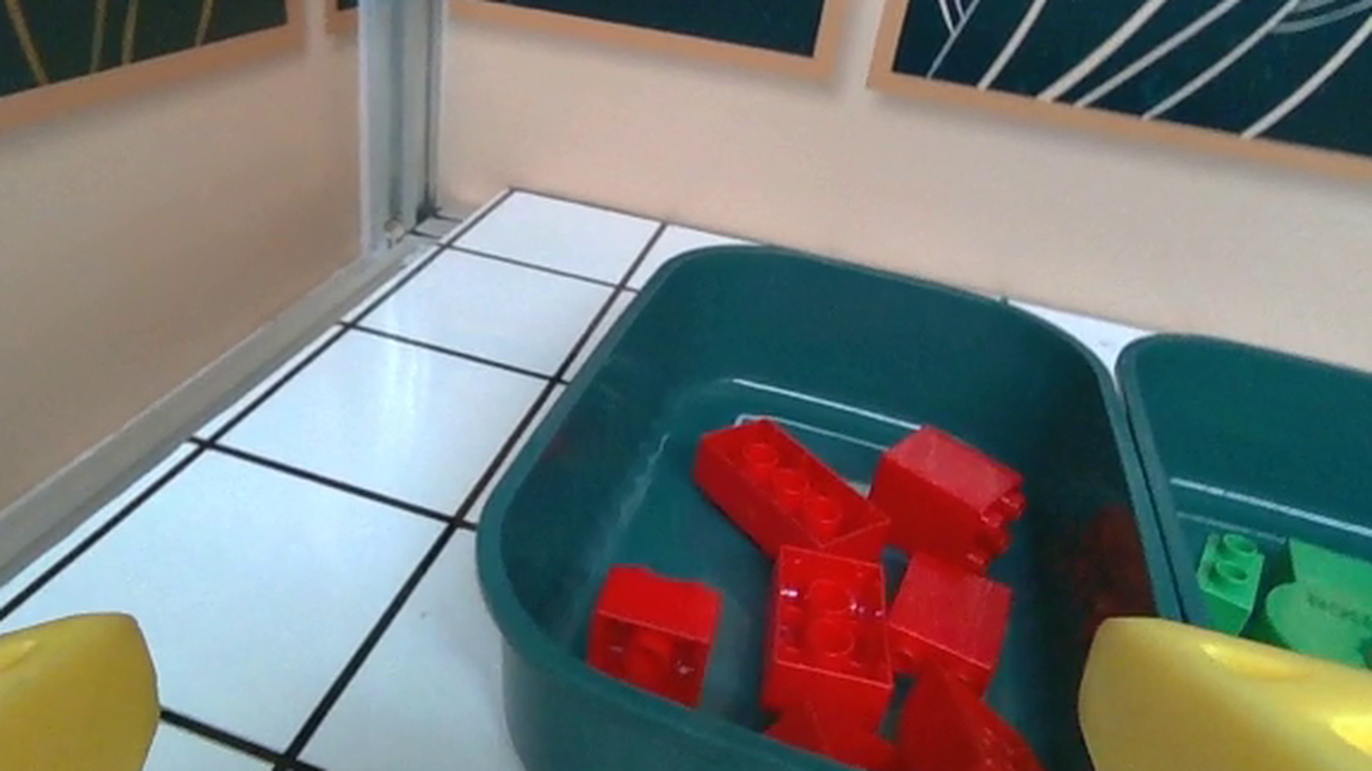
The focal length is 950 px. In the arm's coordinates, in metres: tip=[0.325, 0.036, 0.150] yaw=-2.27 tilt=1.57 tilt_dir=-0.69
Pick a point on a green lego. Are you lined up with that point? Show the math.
Green lego: pixel (1232, 566)
Where the gripper would land if it went straight down: below the picture
Error right in the picture ≈ 0.193 m
Error up in the picture ≈ 0.147 m
Picture right, in the arm's axes = (cos(yaw), sin(yaw)) = (cos(-2.27), sin(-2.27)) = (-0.644, -0.765)
Picture up, in the arm's axes = (-sin(yaw), cos(yaw)) = (0.765, -0.644)
Move = error right * picture right + error up * picture up = 0.193 * (-0.644, -0.765) + 0.147 * (0.765, -0.644) = (-0.012, -0.242) m
New position = tip + move = (0.325, 0.036) + (-0.012, -0.242) = (0.313, -0.206) m
Distance to move = sqrt((-0.012)^2 + (-0.242)^2) = 0.242 m
Lined up (within 0.02 m)? 0.242 >= 0.02, so no
